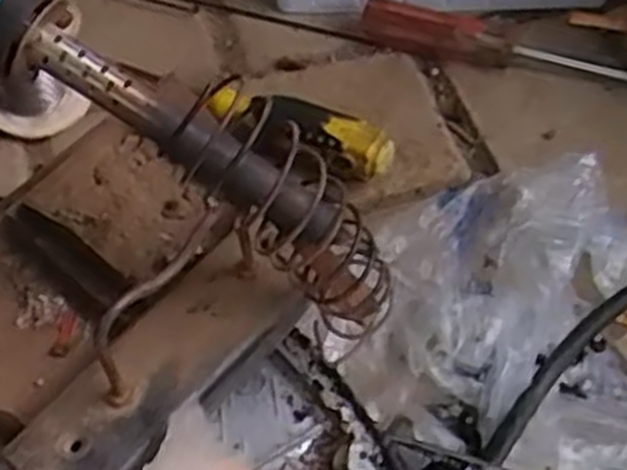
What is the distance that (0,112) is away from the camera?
1.421 ft

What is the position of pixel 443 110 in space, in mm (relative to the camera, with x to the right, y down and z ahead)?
(65, -62, 453)

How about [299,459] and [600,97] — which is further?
[600,97]

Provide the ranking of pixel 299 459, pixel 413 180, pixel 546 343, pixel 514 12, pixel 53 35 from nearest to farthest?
1. pixel 53 35
2. pixel 299 459
3. pixel 546 343
4. pixel 413 180
5. pixel 514 12

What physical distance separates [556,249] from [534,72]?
153 mm

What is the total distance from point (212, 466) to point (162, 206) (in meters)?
0.098

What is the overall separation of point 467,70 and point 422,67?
2.4 cm

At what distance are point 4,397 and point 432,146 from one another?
235 millimetres

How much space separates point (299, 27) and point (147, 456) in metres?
0.284

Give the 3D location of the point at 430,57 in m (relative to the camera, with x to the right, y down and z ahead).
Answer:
(0.060, -0.091, 0.464)

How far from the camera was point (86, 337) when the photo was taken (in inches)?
11.26

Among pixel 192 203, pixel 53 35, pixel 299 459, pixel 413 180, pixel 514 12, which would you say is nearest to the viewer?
pixel 53 35

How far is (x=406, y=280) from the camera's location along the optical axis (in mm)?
339

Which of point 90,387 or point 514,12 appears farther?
point 514,12

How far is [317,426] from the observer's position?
0.289 m

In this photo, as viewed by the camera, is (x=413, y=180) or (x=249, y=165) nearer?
(x=249, y=165)

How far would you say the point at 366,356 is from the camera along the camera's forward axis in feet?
1.117

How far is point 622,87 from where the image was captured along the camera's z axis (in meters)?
0.455

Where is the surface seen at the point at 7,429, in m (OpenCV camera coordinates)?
(-0.090, 0.057, 0.265)

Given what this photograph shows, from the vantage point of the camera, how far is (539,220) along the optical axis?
329 millimetres

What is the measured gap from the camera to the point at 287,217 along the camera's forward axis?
25.3 centimetres

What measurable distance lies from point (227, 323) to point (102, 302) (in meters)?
0.044

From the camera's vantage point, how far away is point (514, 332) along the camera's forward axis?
34.9 cm
